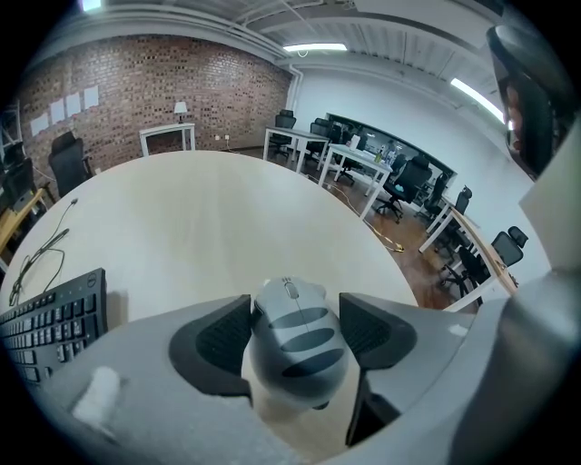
Tell me how far into the scene the surface at 312,119 sits, measured from the camera. Give it in metres. Reply in plain English. Maybe 3.10 metres.
Range to the surface at 366,170 (metres)? Reply in plain English. It's roughly 3.16 metres from the lens.
Verify: the surface at 386,215 has smaller depth from the camera than the surface at 257,250. Nope
distance camera the surface at 388,154
Give it in metres. Reply in plain English. It's 1.23 metres away.
